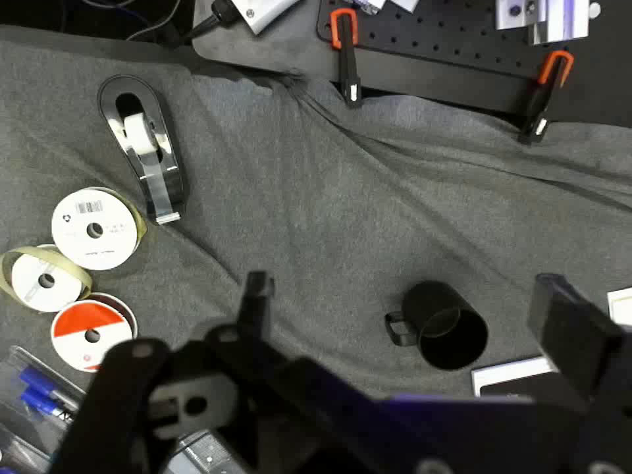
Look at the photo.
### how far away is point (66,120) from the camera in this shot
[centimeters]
57.1 cm.

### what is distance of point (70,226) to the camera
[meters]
Close to 0.587 m.

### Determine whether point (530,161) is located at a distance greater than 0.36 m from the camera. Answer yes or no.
Yes.

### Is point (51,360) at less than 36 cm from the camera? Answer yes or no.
No.

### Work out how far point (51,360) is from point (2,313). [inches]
About 3.4 in.

